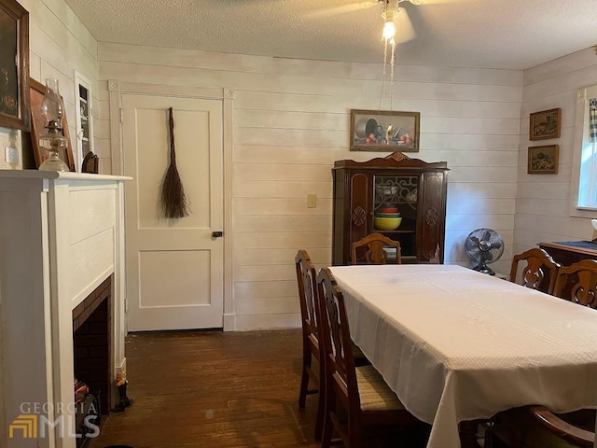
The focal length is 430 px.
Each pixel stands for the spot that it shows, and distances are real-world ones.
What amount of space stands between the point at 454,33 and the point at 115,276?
2.84m

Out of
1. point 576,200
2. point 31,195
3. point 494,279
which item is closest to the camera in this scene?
point 31,195

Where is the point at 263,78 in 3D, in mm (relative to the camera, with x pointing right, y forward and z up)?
(-303, 3711, 1257)

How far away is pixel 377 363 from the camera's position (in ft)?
6.02

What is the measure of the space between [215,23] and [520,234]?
3340mm

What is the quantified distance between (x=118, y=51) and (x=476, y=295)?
3211mm

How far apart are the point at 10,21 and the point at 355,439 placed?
2220mm

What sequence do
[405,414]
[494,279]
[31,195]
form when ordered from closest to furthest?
[31,195] < [405,414] < [494,279]

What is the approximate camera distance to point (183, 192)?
3.65 m

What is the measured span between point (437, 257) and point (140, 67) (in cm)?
295

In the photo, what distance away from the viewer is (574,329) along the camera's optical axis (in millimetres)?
1612

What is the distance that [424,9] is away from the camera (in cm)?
269

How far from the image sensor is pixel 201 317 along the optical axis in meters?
3.80

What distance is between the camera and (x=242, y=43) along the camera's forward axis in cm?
339

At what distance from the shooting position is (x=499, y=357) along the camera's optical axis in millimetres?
1354

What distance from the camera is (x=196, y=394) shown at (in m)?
2.70

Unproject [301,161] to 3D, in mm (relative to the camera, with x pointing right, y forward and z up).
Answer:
(29, 3832, 555)

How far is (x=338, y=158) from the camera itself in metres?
3.88

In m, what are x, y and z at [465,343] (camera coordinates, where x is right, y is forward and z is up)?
(0.57, 1.46, -0.41)

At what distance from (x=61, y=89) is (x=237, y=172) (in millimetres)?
1513

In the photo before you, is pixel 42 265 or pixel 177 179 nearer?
pixel 42 265

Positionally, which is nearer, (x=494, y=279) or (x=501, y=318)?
(x=501, y=318)

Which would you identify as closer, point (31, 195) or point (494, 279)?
point (31, 195)
